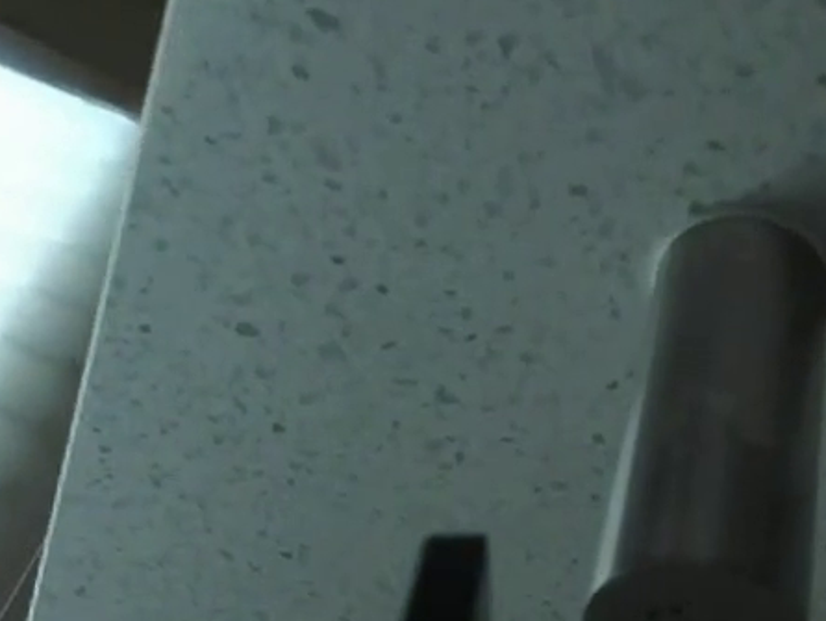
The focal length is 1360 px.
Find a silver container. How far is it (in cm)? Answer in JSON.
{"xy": [715, 445], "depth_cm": 19.8}
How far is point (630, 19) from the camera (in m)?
0.21
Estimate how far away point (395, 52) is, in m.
0.23
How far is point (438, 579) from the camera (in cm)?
14.1
